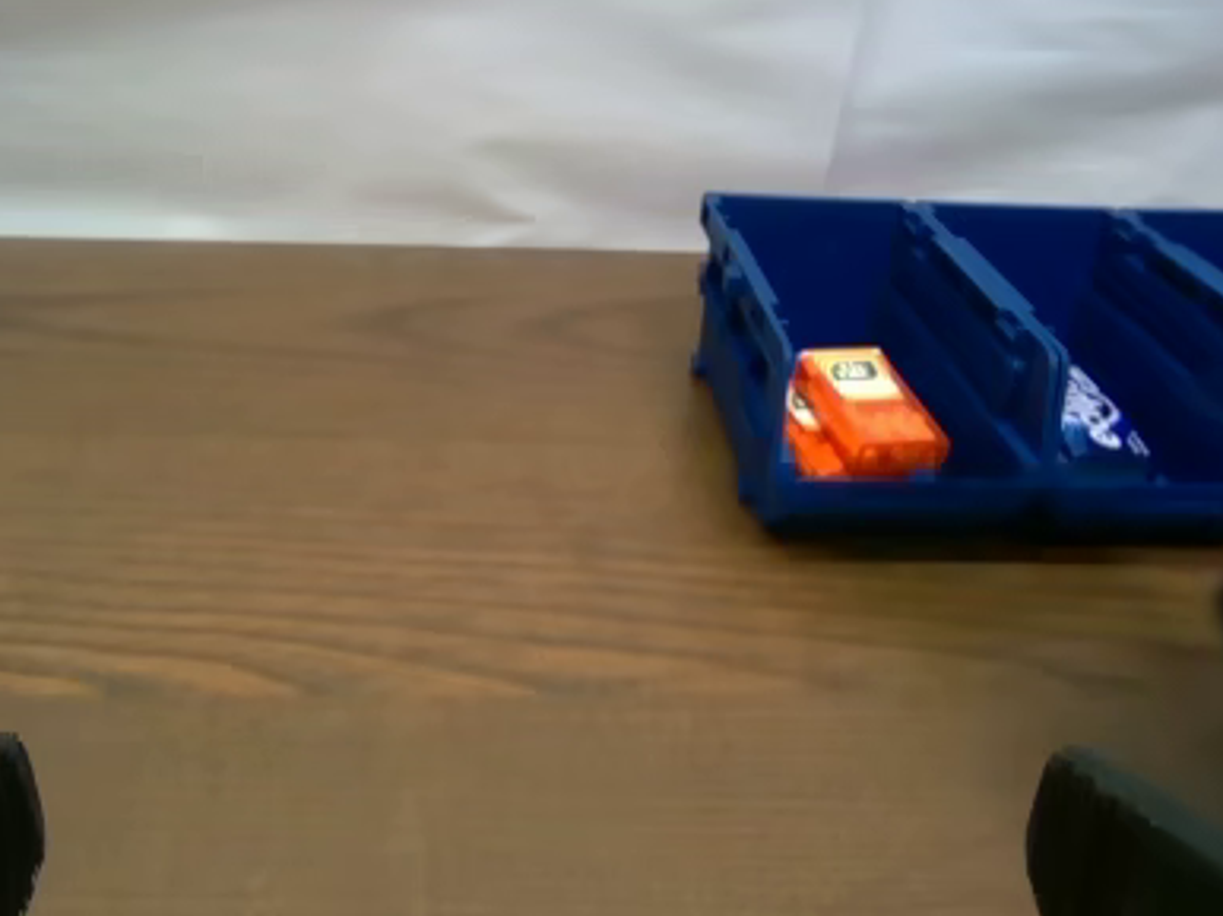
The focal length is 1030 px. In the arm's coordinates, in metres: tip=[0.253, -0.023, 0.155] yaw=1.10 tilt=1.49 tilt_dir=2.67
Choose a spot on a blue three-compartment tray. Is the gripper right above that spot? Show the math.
Blue three-compartment tray: at (996, 293)
Going straight down, the gripper lands: below the picture
Offset right in the picture ~ 0.168 m
Offset up in the picture ~ 0.307 m
Picture right, in the arm's axes = (cos(yaw), sin(yaw)) = (cos(1.10), sin(1.10)) = (0.454, 0.891)
Picture up, in the arm's axes = (-sin(yaw), cos(yaw)) = (-0.891, 0.454)
Move = offset right * picture right + offset up * picture up = 0.168 * (0.454, 0.891) + 0.307 * (-0.891, 0.454) = (-0.197, 0.289) m
Target = tip + move = (0.253, -0.023) + (-0.197, 0.289) = (0.056, 0.266) m
Distance to move = sqrt((-0.197)**2 + 0.289**2) = 0.350 m
Lined up (within 0.02 m)? 0.350 >= 0.02, so no
